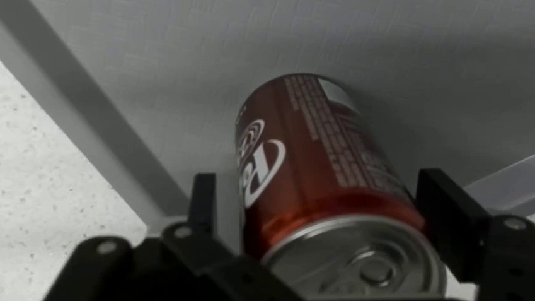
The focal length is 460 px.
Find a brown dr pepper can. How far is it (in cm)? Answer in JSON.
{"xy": [333, 223], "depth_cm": 12.9}
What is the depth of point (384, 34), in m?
0.198
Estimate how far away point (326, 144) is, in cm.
15.6
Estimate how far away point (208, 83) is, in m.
0.207
